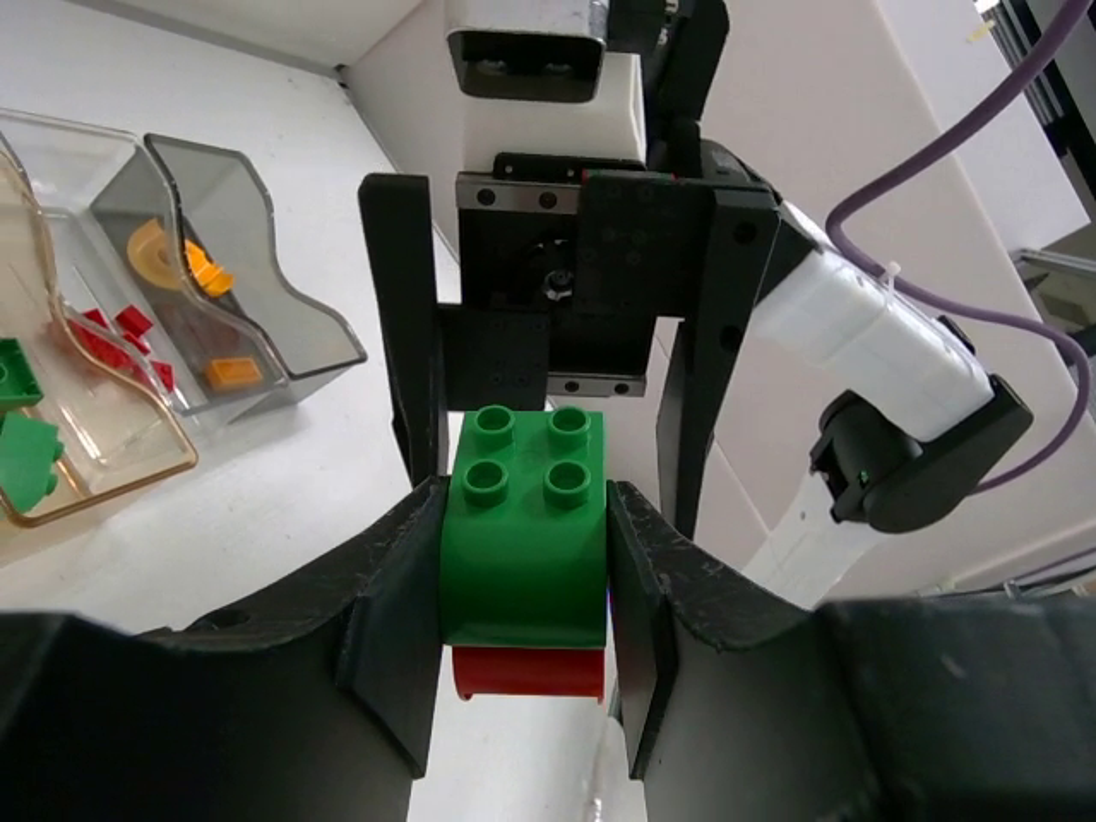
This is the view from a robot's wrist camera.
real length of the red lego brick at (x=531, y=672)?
2.9 centimeters
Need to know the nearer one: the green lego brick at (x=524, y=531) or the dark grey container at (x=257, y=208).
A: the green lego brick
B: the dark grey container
A
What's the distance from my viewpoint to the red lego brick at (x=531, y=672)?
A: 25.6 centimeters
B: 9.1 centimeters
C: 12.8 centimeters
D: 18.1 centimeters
C
